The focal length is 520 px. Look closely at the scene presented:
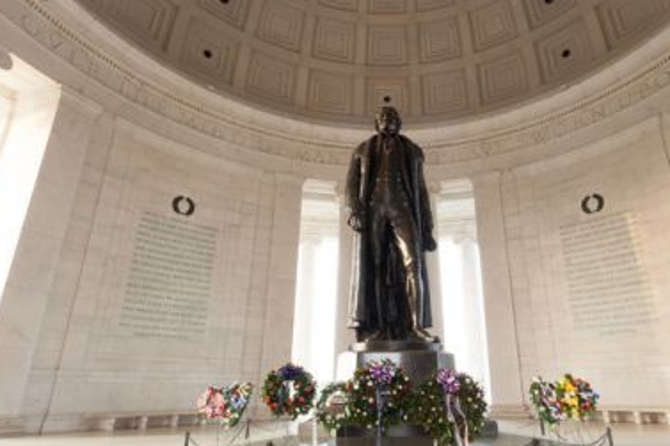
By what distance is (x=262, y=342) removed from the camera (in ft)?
55.6

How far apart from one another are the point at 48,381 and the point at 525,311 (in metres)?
13.1

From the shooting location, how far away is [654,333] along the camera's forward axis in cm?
1355

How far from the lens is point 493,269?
1738cm

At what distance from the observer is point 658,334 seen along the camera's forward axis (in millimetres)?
13444

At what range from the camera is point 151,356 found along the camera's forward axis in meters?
15.3

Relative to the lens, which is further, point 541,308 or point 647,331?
point 541,308

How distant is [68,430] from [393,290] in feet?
30.7

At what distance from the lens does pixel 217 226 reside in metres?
17.3

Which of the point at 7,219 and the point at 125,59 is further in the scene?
the point at 125,59

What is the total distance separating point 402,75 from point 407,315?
14515 millimetres

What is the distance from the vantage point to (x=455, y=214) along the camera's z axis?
24356 millimetres

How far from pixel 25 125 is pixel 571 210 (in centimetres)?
1603

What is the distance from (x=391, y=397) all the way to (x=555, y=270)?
11.4m

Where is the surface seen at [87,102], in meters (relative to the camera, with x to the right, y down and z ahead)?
(-6.61, -3.38, 14.51)

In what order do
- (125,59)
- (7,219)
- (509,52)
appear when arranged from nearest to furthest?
(7,219), (125,59), (509,52)

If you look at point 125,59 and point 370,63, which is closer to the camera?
point 125,59

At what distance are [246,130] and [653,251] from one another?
532 inches

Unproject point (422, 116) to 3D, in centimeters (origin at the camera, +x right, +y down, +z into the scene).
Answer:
(356, -435, 2019)

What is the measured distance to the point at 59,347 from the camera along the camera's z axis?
44.7 ft

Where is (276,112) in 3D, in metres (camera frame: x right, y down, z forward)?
(-2.08, -4.15, 19.03)

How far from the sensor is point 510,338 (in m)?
16.5

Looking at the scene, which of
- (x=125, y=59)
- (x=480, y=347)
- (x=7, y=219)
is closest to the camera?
(x=7, y=219)
